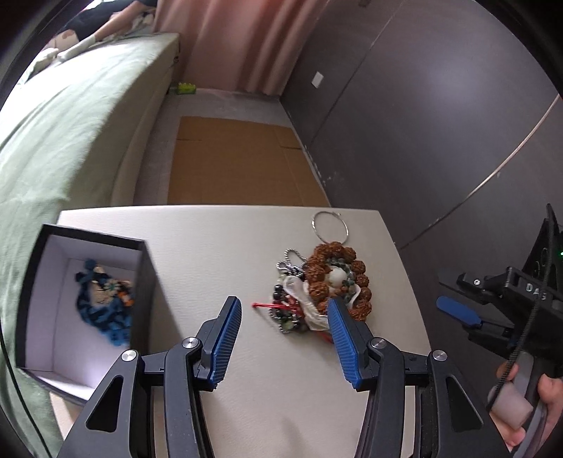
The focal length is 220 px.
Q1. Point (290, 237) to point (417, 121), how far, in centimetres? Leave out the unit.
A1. 63.1

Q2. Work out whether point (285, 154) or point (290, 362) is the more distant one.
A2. point (285, 154)

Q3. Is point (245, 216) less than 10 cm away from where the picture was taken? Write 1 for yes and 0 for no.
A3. 0

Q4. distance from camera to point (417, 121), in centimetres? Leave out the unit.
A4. 50.8

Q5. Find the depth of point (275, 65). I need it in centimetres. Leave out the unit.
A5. 105.3

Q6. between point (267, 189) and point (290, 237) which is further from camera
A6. point (267, 189)

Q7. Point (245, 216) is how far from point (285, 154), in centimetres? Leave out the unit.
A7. 91.6

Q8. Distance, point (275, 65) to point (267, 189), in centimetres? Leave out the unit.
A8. 95.4

